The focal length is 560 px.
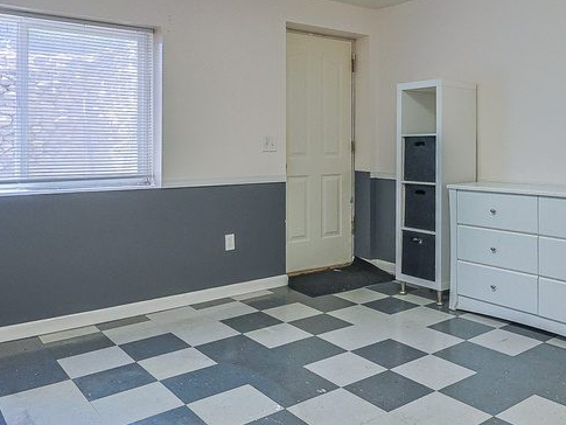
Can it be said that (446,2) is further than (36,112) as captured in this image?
Yes

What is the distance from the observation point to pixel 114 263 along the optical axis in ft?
13.0

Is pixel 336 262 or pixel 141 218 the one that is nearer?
pixel 141 218

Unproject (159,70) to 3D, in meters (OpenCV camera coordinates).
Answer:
(-0.86, -1.02, 4.03)

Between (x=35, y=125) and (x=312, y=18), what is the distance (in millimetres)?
2324

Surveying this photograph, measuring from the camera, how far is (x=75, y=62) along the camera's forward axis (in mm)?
3779

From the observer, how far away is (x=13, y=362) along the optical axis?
10.7 ft

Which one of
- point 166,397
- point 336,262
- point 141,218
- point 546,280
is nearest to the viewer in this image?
point 166,397

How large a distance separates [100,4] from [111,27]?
0.18 m

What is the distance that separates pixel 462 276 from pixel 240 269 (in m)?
1.70

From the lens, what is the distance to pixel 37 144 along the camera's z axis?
3707 millimetres

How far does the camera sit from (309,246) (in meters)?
5.12

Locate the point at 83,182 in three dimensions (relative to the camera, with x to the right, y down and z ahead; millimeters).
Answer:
(-1307, -215, 3909)

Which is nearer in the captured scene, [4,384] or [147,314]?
[4,384]

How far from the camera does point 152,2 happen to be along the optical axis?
3933mm

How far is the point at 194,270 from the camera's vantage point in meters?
4.29

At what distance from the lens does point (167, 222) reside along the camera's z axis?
4140 millimetres

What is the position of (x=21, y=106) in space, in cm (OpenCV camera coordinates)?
(-159, -66, 361)

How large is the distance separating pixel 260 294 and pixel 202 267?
506mm

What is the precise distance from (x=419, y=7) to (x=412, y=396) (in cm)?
331

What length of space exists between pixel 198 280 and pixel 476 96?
2531 millimetres

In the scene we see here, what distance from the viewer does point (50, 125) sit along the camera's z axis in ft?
12.3

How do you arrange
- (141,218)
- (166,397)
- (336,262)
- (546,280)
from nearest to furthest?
1. (166,397)
2. (546,280)
3. (141,218)
4. (336,262)
